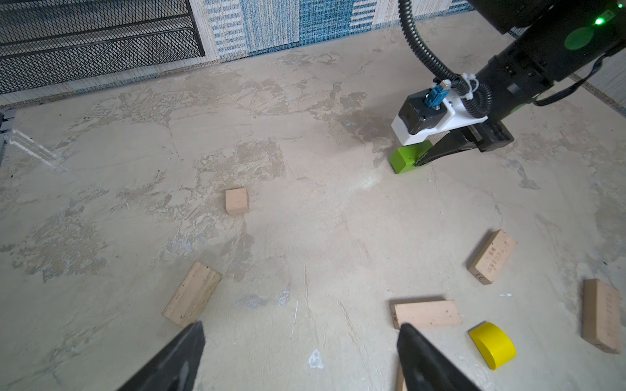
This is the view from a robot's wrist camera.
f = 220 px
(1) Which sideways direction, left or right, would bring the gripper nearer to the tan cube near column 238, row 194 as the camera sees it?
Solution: Left.
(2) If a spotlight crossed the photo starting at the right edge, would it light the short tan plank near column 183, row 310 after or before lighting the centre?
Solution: After.
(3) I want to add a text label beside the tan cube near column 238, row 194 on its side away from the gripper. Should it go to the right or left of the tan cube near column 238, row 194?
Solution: Left.
